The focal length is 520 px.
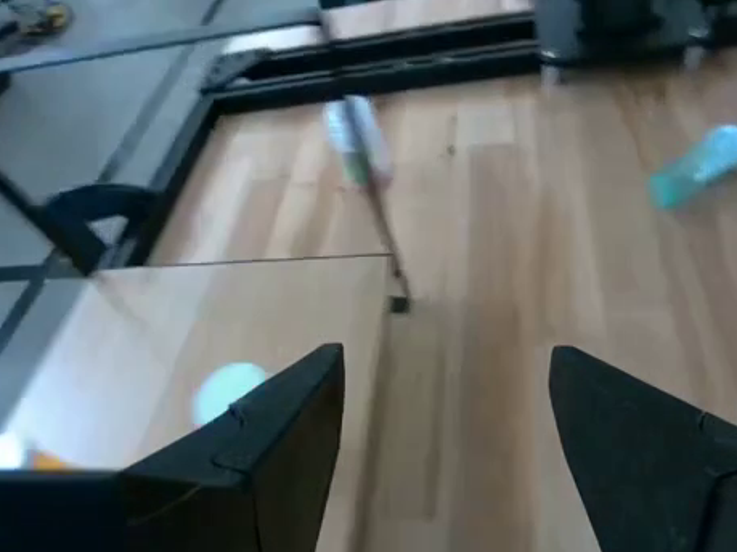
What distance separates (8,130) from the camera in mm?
2667

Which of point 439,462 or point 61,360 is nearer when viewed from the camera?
point 439,462

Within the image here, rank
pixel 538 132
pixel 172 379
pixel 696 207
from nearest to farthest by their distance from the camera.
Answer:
pixel 172 379 < pixel 696 207 < pixel 538 132

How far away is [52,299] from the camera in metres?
1.773

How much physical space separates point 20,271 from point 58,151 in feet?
2.401

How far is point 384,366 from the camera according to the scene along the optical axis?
0.295 meters

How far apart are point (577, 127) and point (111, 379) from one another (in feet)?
1.134

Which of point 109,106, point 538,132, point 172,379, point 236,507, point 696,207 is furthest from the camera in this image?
point 109,106

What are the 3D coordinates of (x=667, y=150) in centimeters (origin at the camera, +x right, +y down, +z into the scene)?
(20.3, -8.6, 33.8)

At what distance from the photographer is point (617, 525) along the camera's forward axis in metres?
0.078

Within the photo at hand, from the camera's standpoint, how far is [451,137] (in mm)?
406

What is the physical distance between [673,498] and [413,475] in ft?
0.661

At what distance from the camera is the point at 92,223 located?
0.417m

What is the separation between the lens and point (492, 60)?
43.1 centimetres

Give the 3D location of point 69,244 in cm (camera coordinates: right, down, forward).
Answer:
(-22.7, -2.4, 41.3)

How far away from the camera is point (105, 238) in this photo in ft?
1.347

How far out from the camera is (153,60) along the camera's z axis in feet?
9.024

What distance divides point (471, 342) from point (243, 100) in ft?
1.127

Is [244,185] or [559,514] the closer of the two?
[559,514]

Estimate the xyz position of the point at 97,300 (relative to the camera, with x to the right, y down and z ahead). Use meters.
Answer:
(-0.163, 0.015, 0.327)

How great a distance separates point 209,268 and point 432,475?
0.173 m

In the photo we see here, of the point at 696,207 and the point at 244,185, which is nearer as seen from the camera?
the point at 696,207

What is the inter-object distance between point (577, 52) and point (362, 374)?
31.6cm
